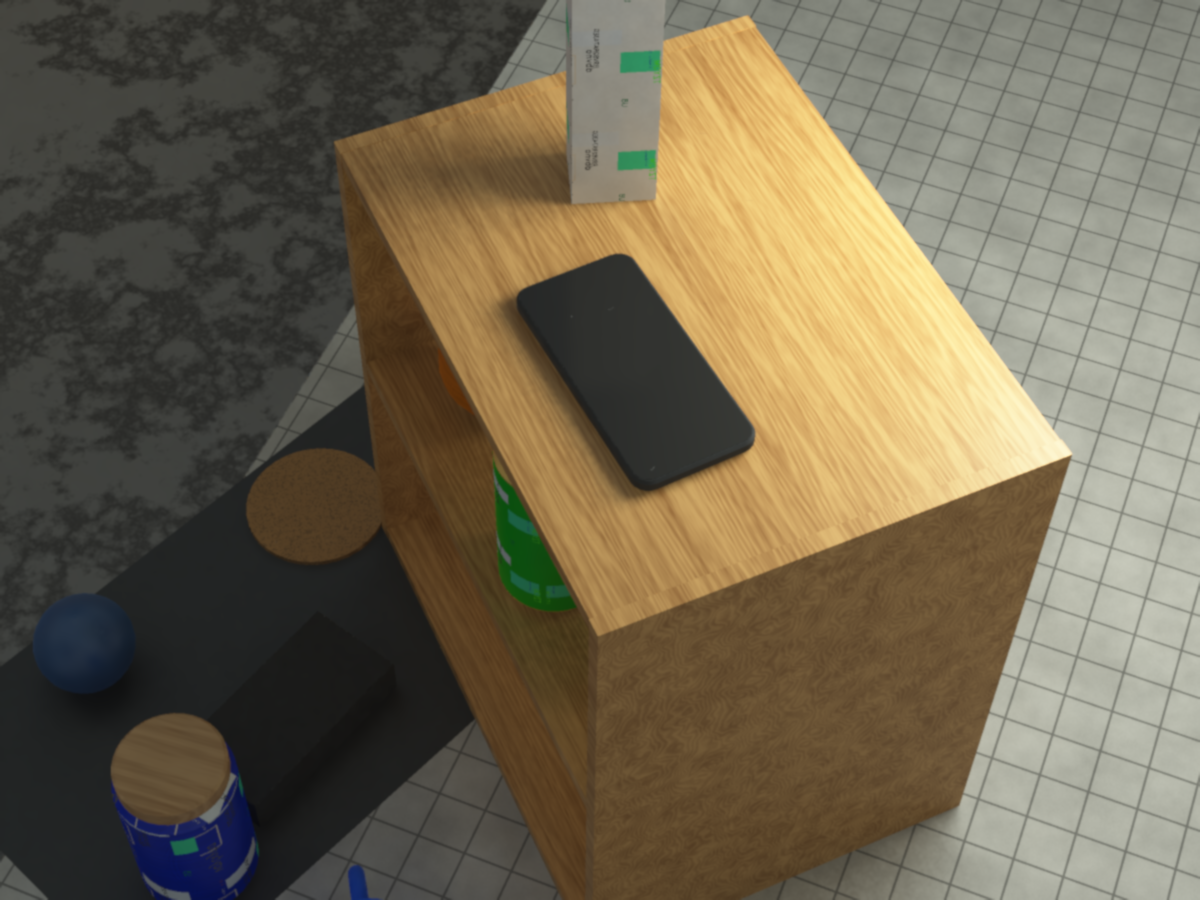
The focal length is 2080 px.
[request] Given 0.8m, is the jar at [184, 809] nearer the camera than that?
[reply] no
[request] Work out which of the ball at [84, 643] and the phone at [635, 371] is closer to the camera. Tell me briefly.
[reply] the phone
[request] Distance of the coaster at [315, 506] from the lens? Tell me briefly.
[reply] Its depth is about 1.49m.
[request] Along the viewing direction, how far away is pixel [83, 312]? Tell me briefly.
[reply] Approximately 2.78m.
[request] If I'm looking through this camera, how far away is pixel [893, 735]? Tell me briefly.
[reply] About 1.23m from the camera.
